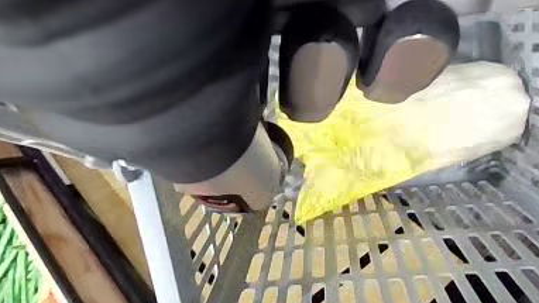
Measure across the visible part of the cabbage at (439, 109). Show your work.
True size: about 17.7 cm
Endpoints: (302, 162), (518, 79)
Size in the image = sqrt((518 - 302)^2 + (162 - 79)^2) = 231 px
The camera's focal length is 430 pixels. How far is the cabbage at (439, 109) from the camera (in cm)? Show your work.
Distance from the camera = focal length * true size / size in the image = 430 * 17.7 / 231 = 32.9 cm
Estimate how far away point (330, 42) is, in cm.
9.0
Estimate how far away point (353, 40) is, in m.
0.094
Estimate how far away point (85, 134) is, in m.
0.072
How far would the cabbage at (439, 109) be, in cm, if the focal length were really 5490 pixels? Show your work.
Distance from the camera = focal length * true size / size in the image = 5490 * 17.7 / 231 = 420.7 cm
